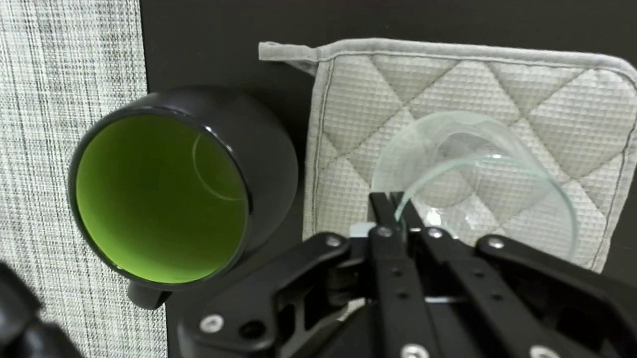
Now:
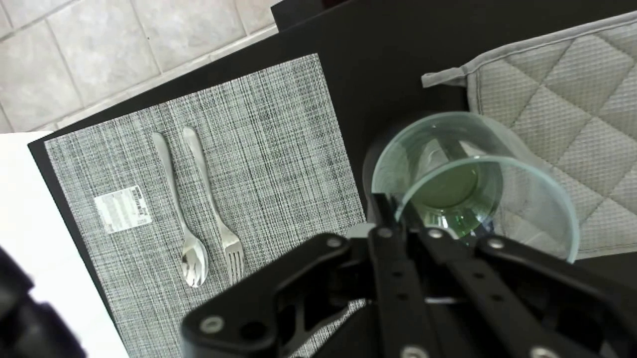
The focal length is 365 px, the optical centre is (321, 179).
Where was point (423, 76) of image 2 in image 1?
[261, 44]
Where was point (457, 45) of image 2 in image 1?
[317, 17]
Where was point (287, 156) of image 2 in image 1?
[69, 93]
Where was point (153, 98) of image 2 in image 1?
out of view
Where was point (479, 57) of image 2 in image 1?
[340, 43]
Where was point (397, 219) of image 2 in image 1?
on the gripper
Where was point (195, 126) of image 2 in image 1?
out of view
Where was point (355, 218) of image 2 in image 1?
hidden
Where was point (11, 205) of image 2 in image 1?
out of view
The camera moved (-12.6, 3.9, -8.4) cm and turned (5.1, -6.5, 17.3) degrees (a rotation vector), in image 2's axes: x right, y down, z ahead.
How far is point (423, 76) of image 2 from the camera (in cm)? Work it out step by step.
Same point in image 1: (261, 44)
Lens distortion: small
With the camera's turn undone = (261, 44) rotated by (-5.1, 6.5, -17.3) degrees = (272, 98)
Parallax in x = 272 - 423 = -151 px
Pixels from centre = 272 - 321 = -49 px
Depth = (focal length * move right - pixels from centre * move ahead) / parallax = (365 * (-12.6) - (-49) * (-8.4)) / (-151) = (-4599 - 411.6) / (-151) = -5010.6 / (-151) = 33.2 cm
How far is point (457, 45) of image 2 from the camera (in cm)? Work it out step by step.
Same point in image 1: (317, 17)
Lens distortion: small
With the camera's turn undone = (317, 17) rotated by (-5.1, 6.5, -17.3) degrees = (316, 56)
Parallax in x = 316 - 457 = -141 px
Pixels from centre = 316 - 321 = -5 px
Depth = (focal length * move right - pixels from centre * move ahead) / parallax = (365 * (-12.6) - (-5) * (-8.4)) / (-141) = (-4599 - 42) / (-141) = -4641 / (-141) = 32.9 cm
